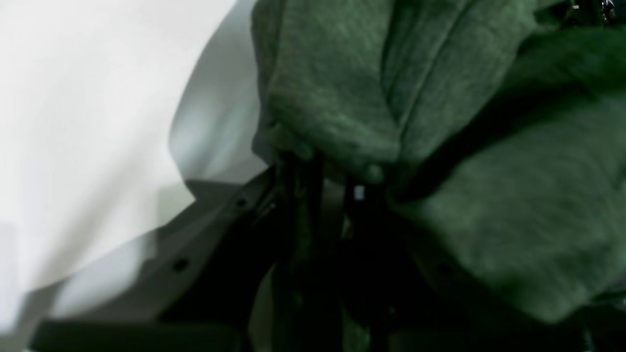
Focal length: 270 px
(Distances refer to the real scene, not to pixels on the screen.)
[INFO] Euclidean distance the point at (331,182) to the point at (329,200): 0.6 centimetres
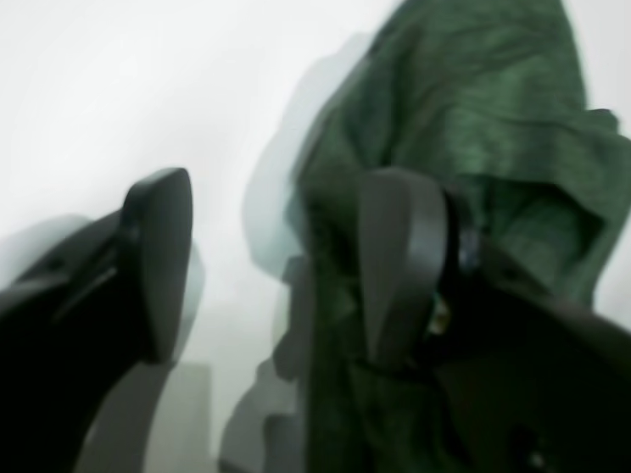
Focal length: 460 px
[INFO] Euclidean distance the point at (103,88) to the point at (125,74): 0.9 centimetres
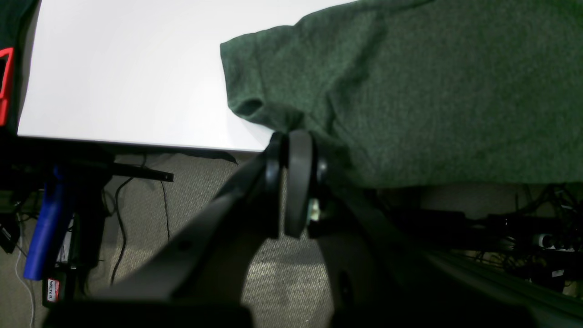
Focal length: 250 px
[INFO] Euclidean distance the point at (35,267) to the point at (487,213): 98.3 centimetres
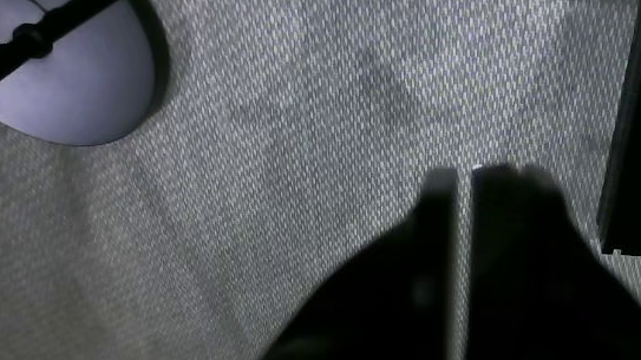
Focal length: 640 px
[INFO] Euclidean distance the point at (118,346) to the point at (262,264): 22.1 centimetres
